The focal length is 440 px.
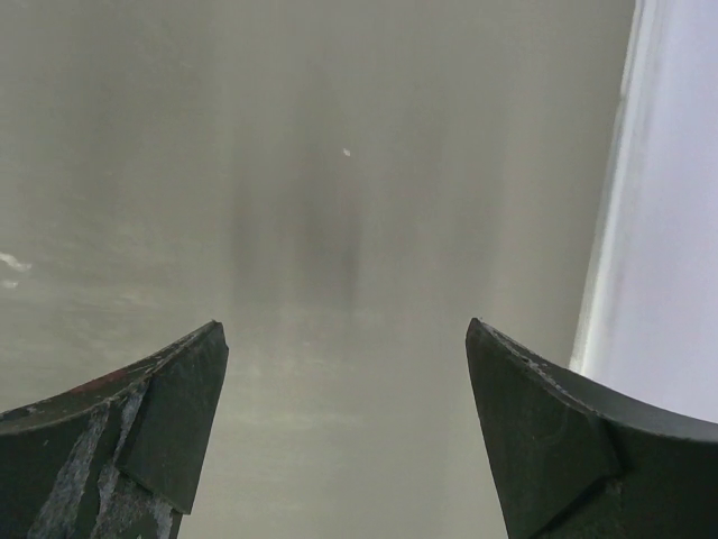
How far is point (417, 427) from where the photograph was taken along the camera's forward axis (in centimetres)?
27.4

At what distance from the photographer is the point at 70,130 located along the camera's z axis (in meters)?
0.201

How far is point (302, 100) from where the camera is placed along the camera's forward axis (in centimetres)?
22.5

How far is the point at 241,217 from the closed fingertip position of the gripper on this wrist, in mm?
108

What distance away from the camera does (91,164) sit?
8.07 inches

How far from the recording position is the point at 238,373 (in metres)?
0.239

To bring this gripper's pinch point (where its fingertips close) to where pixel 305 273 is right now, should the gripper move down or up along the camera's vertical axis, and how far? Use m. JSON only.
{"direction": "up", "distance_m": 0.020}

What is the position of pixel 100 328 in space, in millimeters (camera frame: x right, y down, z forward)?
(-129, 28, 217)

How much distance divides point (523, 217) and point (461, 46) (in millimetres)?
105

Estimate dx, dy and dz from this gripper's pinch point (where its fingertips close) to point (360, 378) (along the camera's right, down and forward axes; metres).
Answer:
(0.005, 0.042, 0.110)

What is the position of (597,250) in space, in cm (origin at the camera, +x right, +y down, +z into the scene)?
(15.8, -1.5, 28.9)

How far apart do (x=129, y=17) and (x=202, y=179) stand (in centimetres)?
7.8

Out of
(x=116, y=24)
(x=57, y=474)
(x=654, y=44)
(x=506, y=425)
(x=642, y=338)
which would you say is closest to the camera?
(x=57, y=474)

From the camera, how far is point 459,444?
0.284 meters

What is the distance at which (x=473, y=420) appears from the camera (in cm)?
28.4

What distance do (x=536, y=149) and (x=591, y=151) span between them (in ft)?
0.134

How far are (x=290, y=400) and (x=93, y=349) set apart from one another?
0.104m

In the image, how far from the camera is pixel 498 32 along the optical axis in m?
0.247

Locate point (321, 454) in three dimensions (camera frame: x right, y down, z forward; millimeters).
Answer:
(-22, 107, 260)

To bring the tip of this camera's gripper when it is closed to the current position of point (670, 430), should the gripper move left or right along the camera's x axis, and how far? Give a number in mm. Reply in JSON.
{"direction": "right", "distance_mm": 52}

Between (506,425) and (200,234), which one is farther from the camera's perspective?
(200,234)

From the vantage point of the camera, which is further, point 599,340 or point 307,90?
point 599,340

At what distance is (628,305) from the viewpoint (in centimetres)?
33.0

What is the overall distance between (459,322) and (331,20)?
0.598ft

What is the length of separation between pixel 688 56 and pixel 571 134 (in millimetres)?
111

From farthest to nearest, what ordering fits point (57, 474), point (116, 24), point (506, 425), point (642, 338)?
point (642, 338) > point (116, 24) > point (506, 425) > point (57, 474)

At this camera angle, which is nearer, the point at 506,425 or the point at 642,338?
the point at 506,425
